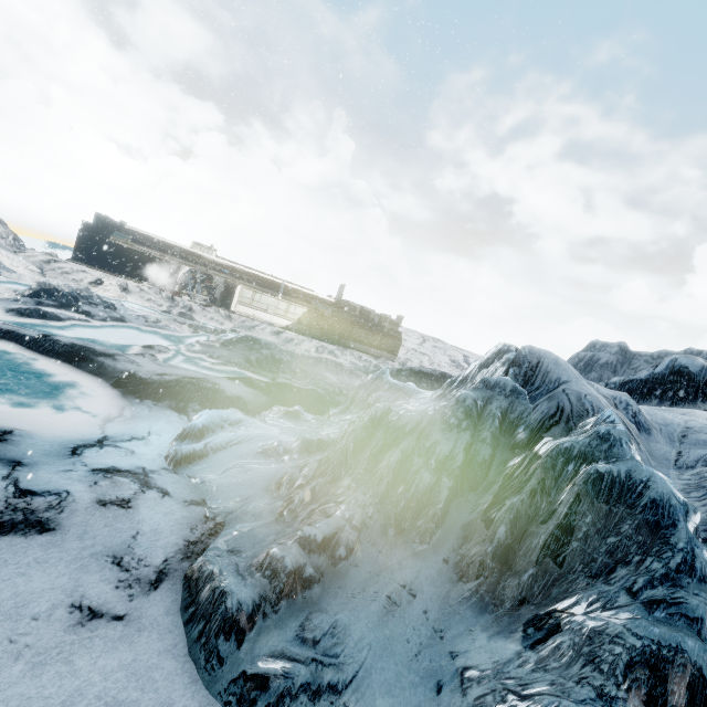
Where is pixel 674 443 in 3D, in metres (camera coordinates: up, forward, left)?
(-2.08, 8.17, -7.42)

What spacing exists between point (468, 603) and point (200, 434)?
7262 millimetres

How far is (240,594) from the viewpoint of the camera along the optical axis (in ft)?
14.3

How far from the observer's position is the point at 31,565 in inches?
182

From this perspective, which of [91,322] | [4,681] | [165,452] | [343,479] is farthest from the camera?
[91,322]

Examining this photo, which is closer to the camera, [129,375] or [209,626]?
[209,626]

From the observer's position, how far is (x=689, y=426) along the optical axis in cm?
891

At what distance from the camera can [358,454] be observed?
6184mm

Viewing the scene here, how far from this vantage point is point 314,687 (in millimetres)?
3715

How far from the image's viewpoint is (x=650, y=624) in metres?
3.07

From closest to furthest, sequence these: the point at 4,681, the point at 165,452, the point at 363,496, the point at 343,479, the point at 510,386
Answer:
the point at 4,681 → the point at 363,496 → the point at 343,479 → the point at 510,386 → the point at 165,452

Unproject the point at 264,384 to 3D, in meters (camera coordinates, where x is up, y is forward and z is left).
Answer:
(-1.35, 15.13, 3.81)

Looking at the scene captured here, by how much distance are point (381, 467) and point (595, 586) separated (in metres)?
2.97

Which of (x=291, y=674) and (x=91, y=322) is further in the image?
(x=91, y=322)

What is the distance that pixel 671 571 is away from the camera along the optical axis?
3.36 meters

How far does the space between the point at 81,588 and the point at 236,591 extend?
2058 mm

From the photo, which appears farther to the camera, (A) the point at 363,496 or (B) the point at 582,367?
(B) the point at 582,367

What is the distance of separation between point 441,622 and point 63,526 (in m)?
5.49

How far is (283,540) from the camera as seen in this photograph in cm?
512

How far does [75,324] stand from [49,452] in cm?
1280

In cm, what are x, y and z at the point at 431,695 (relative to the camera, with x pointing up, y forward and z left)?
(-343, 355, -78)

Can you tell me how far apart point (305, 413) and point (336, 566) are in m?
6.80

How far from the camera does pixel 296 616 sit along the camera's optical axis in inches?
171
